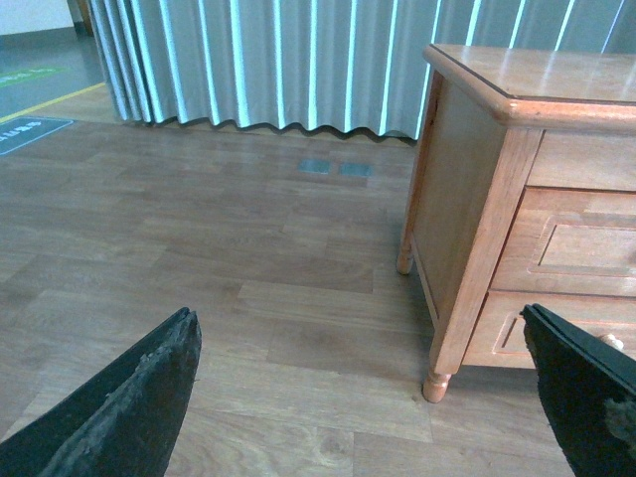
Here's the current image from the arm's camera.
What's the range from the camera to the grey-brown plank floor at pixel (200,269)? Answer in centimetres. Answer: 98.5
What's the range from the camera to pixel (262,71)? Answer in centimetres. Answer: 175.3
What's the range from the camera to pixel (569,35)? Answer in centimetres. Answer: 141.3
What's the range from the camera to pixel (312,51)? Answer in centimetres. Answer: 165.8
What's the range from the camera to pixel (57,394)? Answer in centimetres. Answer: 67.8
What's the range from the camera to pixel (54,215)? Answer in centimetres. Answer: 118.9
